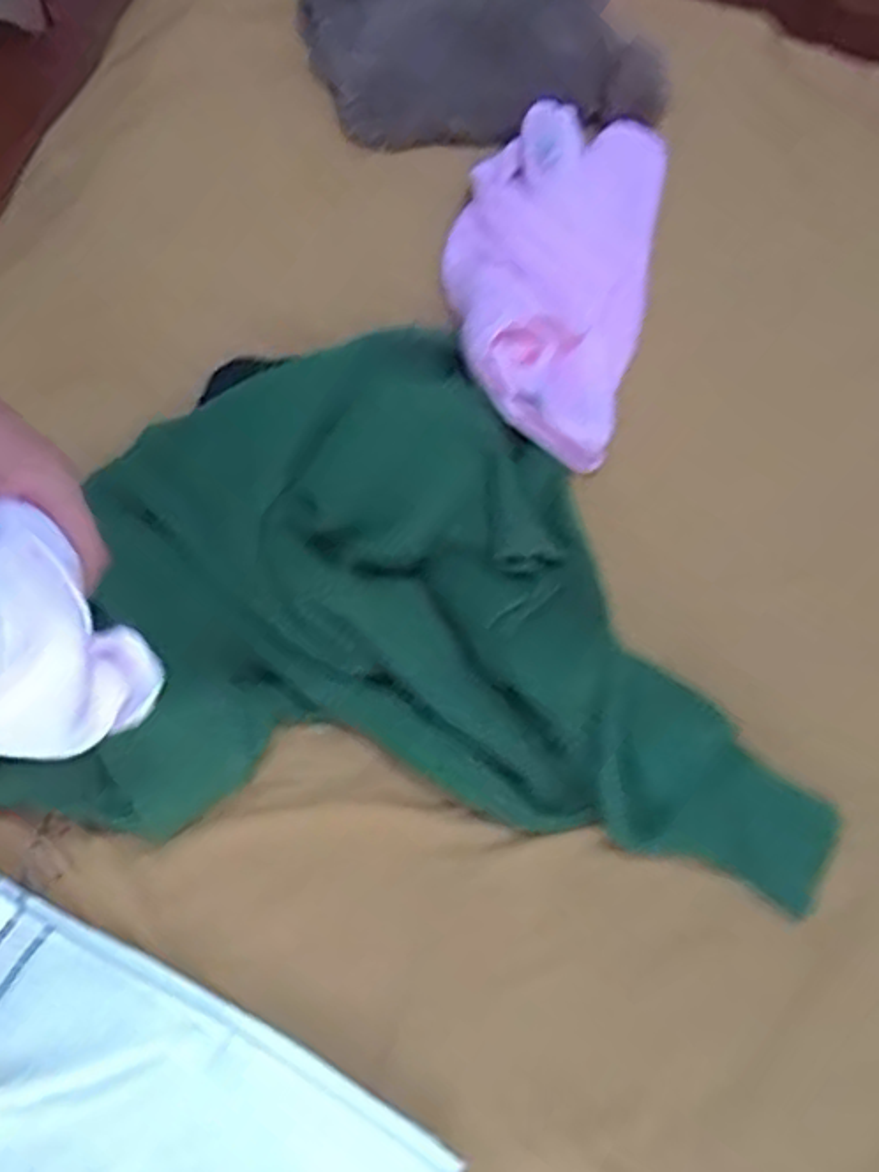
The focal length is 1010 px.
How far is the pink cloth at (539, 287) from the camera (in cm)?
83.2
